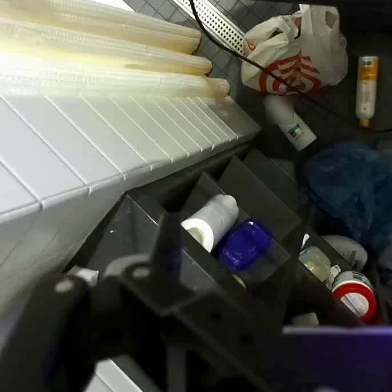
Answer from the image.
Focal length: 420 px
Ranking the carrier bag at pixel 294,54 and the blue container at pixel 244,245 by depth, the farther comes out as the carrier bag.
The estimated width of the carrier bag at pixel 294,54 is 267 millimeters.
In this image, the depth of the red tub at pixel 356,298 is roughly 951 millimeters.
